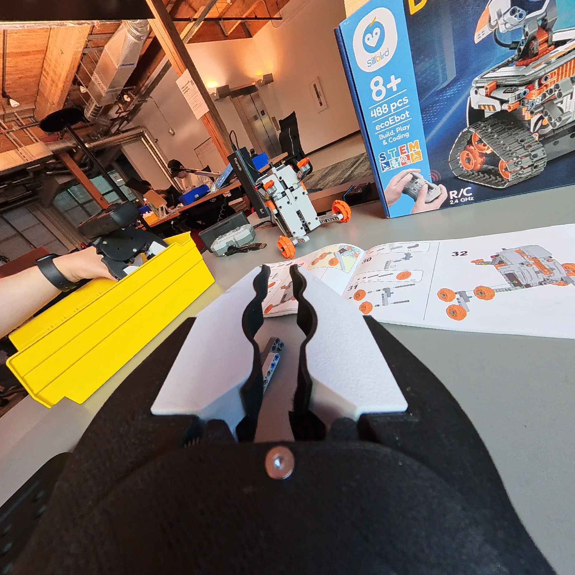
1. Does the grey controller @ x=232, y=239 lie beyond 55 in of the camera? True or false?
false
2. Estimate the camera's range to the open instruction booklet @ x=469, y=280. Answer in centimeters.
~21.0 cm
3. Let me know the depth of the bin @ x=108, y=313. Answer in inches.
~13.4 in
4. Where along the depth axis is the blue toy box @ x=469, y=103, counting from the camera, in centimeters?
~24.7 cm
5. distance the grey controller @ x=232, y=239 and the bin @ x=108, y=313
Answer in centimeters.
~29.2 cm
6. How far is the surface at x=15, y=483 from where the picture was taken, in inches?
~10.2 in
